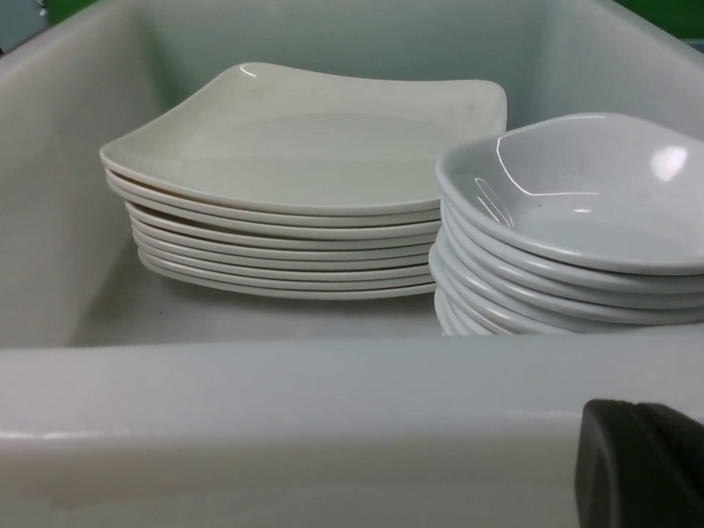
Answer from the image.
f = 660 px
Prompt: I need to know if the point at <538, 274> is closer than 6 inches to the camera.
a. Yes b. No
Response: b

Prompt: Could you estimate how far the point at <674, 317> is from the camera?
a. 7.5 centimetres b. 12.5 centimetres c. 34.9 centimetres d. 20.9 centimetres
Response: d

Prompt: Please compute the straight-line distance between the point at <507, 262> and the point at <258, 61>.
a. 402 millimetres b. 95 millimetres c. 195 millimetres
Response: a

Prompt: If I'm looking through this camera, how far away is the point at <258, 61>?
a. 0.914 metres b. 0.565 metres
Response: b

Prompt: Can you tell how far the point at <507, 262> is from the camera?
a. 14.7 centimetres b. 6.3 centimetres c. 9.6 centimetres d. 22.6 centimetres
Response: d

